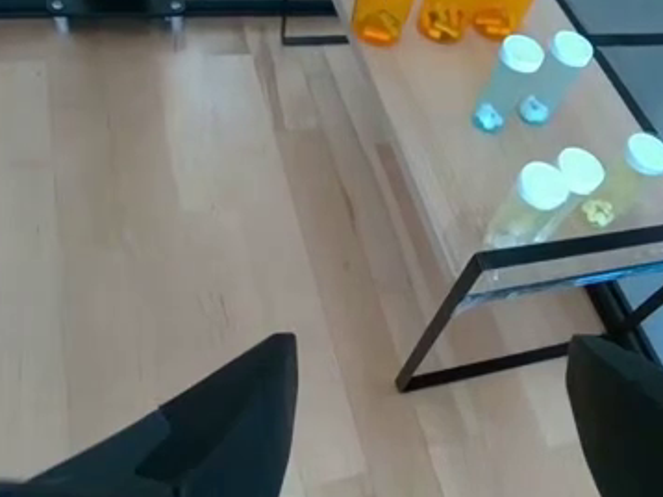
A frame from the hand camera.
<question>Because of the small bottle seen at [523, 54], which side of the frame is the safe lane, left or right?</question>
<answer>left</answer>
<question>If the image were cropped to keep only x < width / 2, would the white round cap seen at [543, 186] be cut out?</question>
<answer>yes</answer>
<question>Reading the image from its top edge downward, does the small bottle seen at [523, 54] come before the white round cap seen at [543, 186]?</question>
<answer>yes</answer>
